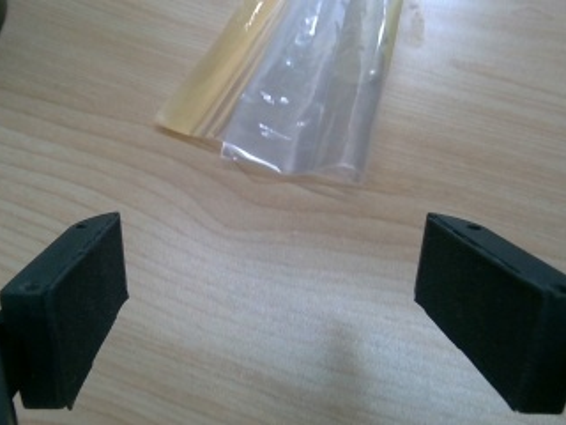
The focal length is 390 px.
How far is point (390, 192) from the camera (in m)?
0.160
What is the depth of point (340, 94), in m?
0.177
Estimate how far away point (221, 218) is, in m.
0.155
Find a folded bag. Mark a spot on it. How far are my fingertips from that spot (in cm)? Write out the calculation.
Where the fingertips would meet: pixel (266, 234), depth ~ 11.2 cm
Folded bag: pixel (305, 98), depth ~ 17.8 cm
Forward = object depth - fingertip depth = 17.8 - 11.2 = 6.6 cm
Right of the fingertips ~ 2.3 cm
Down from the fingertips ~ -5.9 cm
Straight-line distance = sqrt(forward**2 + right**2 + down**2) = sqrt(6.6**2 + 2.3**2 + (-5.9)**2) = 9.1 cm
